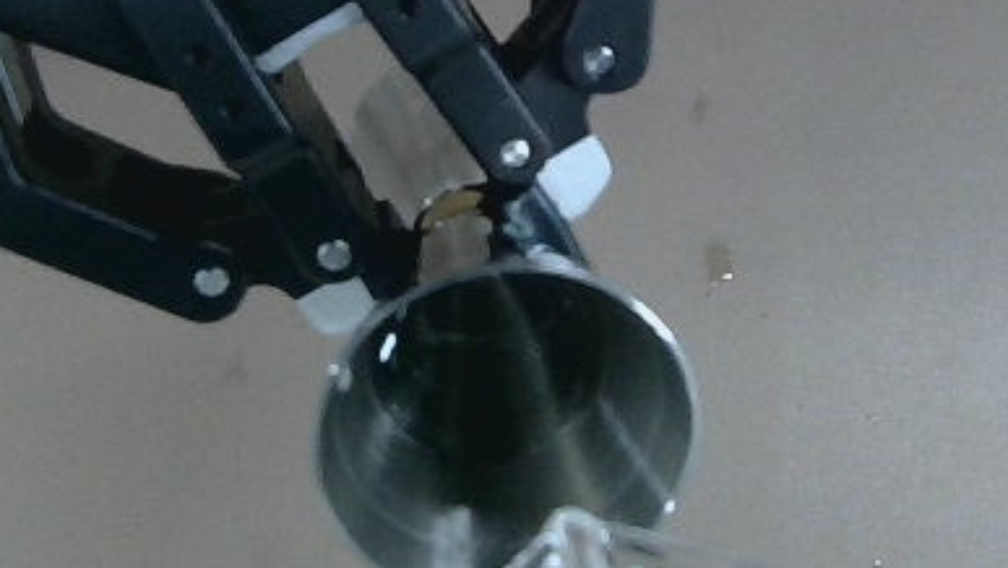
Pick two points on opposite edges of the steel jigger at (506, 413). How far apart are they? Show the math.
True size ≈ 4.5 cm
Edges: (363, 551), (630, 295)
Apparent size = √((630 - 363)² + (551 - 295)²) = 370 px
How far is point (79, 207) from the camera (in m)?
0.17
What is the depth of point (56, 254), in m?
0.17
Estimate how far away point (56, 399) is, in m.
0.36
